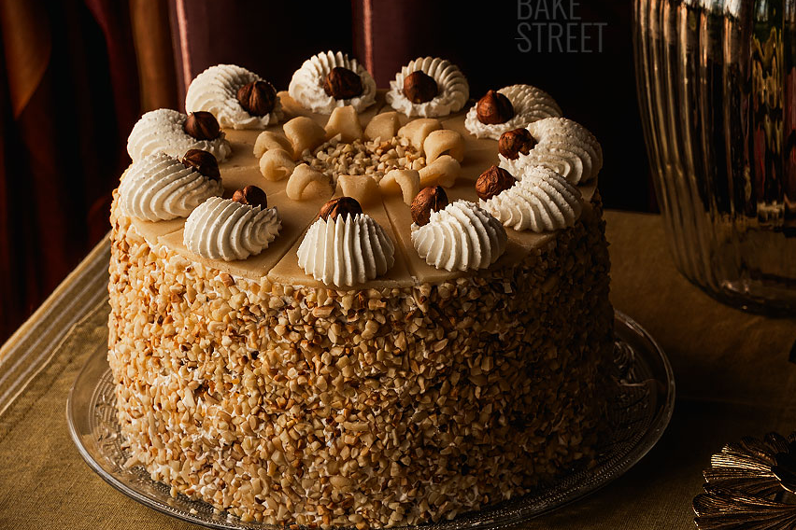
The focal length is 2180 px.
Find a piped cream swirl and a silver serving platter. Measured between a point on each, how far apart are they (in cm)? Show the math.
Piped cream swirl: pixel (169, 137), depth ≈ 95.6 cm
Silver serving platter: pixel (618, 456), depth ≈ 92.2 cm
Gap in the image plane ≈ 23.7 cm
Depth gap = 95.6 − 92.2 = 3.4 cm
Straight-line distance = √(gap in the image plane² + depth gap²) = √(23.7² + 3.4²) = 23.9 cm
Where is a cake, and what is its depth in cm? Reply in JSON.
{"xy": [360, 294], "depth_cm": 85.5}
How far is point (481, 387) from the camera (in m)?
0.879
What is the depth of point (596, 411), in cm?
93.0
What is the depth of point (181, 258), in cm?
88.1
